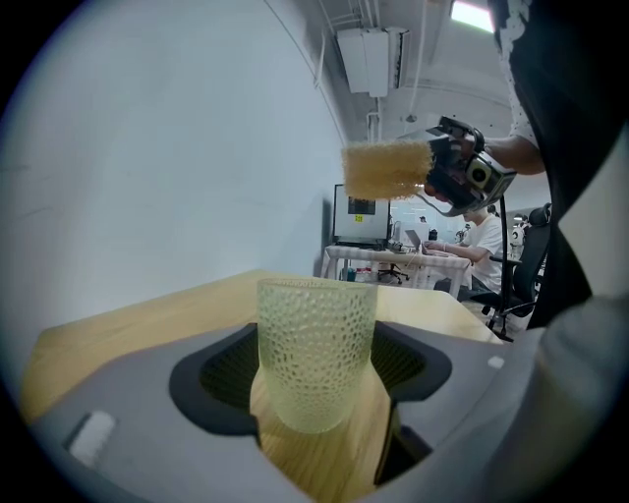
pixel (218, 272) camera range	38.4 cm.
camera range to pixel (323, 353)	7.7 cm.
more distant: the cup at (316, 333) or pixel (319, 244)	Pixel (319, 244).
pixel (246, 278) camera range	41.9 cm.
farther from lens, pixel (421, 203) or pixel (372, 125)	Pixel (421, 203).
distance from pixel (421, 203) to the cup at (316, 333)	584.9 cm.
